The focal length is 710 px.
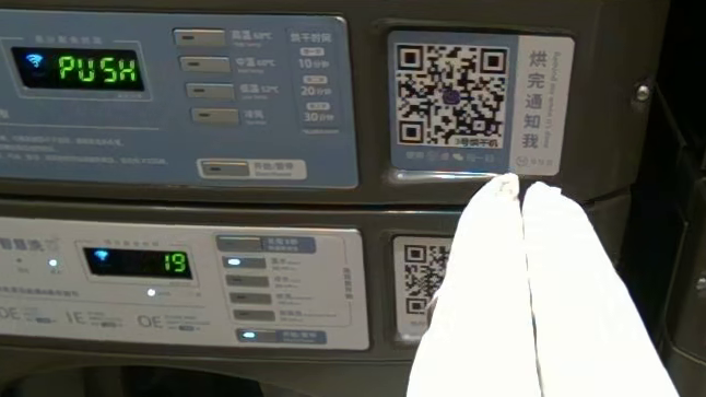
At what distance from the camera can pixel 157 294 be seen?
0.51 metres

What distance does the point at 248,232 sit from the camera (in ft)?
1.52

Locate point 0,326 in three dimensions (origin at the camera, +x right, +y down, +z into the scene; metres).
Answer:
(-0.251, 0.093, 0.552)

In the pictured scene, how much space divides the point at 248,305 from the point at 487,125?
0.21m

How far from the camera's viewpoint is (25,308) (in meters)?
0.54

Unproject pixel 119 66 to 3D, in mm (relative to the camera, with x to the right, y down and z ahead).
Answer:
(-123, -71, 416)

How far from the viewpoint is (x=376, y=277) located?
47.5 centimetres

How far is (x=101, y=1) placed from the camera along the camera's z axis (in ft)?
1.30

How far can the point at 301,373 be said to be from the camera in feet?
1.74

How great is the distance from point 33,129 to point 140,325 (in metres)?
0.15

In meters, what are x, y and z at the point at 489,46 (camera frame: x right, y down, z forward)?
(0.073, -0.081, 0.383)

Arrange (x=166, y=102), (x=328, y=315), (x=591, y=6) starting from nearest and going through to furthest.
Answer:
(x=591, y=6) → (x=166, y=102) → (x=328, y=315)

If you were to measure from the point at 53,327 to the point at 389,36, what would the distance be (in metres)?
0.33

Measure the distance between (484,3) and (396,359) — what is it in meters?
0.26

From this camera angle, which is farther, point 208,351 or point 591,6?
point 208,351

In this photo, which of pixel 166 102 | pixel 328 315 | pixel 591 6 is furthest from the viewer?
pixel 328 315

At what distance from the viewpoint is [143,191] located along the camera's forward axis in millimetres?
459

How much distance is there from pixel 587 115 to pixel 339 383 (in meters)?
0.27

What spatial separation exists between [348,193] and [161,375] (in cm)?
24.1

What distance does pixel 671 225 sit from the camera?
0.48 meters

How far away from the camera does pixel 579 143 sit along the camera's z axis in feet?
1.34

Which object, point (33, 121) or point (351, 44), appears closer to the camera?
point (351, 44)
